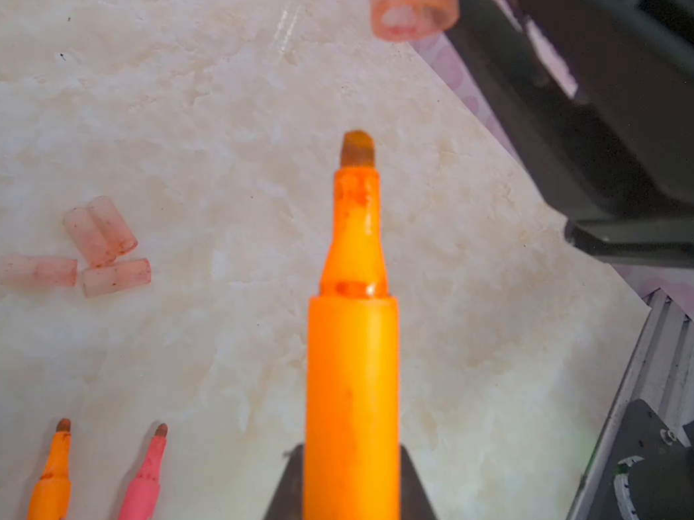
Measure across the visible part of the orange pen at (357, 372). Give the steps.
True span ≈ 1.4 cm
Edge pixels: (308, 372), (398, 372)
Span in the image = 398 − 308 = 90 px
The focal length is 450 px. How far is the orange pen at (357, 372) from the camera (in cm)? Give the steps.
Depth = focal length × true span / span in the image = 450 × 1.4 / 90 = 7.0 cm
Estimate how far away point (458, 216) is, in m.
0.477
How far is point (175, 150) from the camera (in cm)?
35.4
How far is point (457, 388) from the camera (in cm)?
34.8
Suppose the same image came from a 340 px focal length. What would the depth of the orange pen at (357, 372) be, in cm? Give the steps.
Depth = focal length × true span / span in the image = 340 × 1.4 / 90 = 5.3 cm
